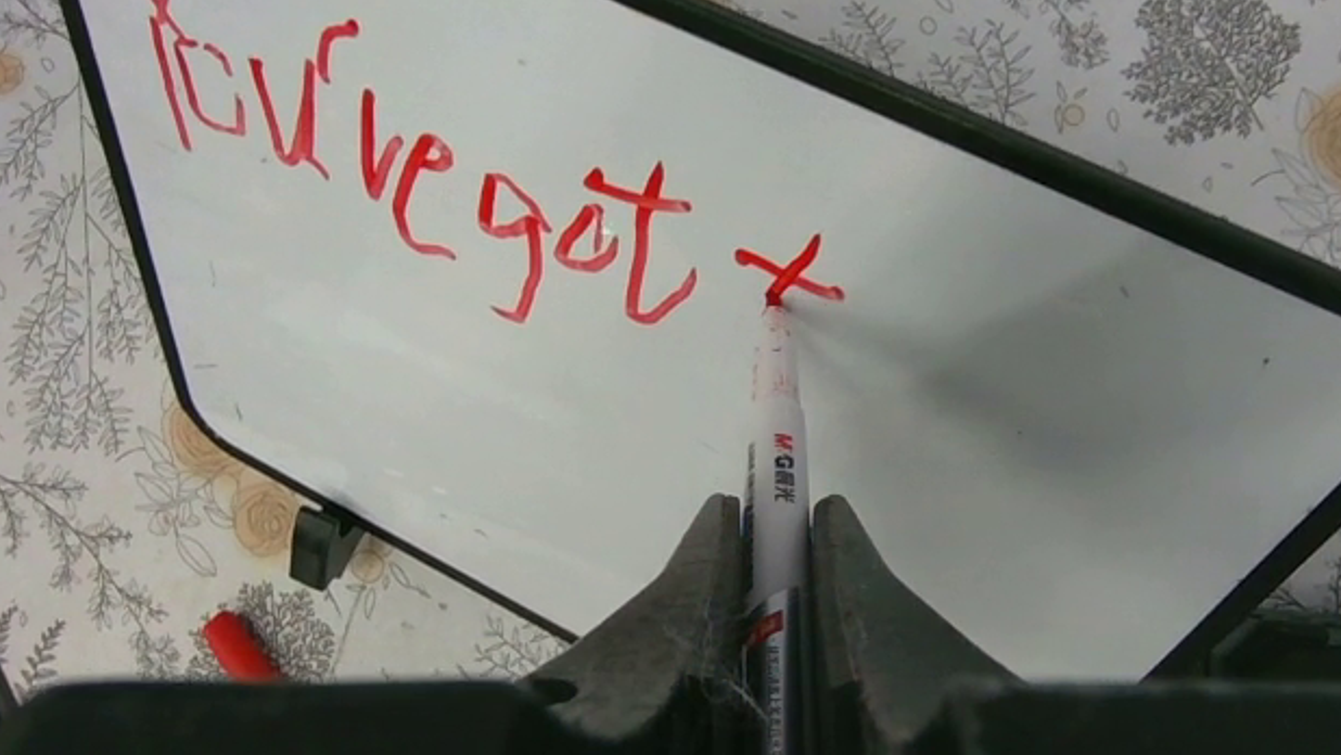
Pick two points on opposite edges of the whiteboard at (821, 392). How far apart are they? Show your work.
Physical size ≈ 30.0 cm
Endpoints: (89, 85), (1271, 582)
Size in pixels = √((1271 − 89)² + (582 − 85)²) = 1282 px
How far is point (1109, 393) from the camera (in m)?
0.173
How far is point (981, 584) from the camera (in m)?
0.216
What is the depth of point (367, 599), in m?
0.336
